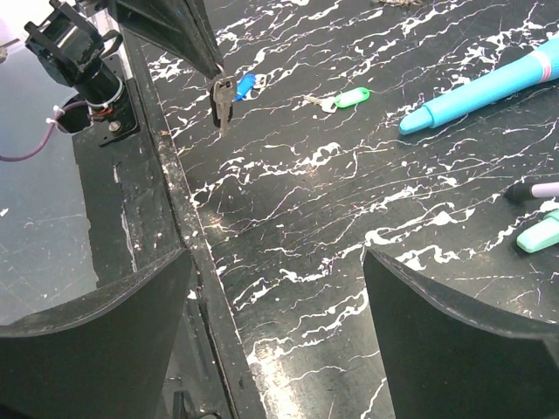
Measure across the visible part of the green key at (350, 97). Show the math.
True size ≈ 4.8 cm
Opposite edges: (336, 103), (368, 91)
Apparent size = √((368 − 336)² + (103 − 91)²) = 34 px
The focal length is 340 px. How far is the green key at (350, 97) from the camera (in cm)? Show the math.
Distance = focal length × true size ÷ apparent size = 340 × 4.8 ÷ 34 = 48.0 cm
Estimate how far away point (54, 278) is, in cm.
44.7
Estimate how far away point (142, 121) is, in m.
0.538
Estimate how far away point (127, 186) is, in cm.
48.9
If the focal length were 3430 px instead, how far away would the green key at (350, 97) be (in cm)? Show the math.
Distance = focal length × true size ÷ apparent size = 3430 × 4.8 ÷ 34 = 484.2 cm
